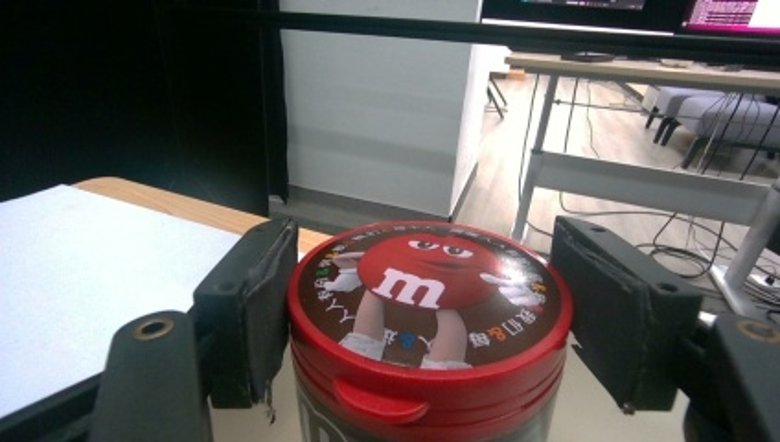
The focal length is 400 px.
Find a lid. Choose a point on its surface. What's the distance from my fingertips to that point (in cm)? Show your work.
Where the fingertips would meet: at (420, 243), depth: about 11.2 cm
Lid: at (431, 308), depth: about 7.3 cm
Ahead = object depth - fingertip depth = 7.3 - 11.2 = -3.9 cm
Right of the fingertips: about -0.1 cm
Down from the fingertips: about 1.0 cm
Straight-line distance = sqrt(ahead^2 + right^2 + down^2) = sqrt((-3.9)^2 + (-0.1)^2 + 1.0^2) = 4.0 cm
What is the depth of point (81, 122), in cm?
97.9
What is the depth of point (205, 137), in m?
1.26
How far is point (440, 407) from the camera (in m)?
0.06
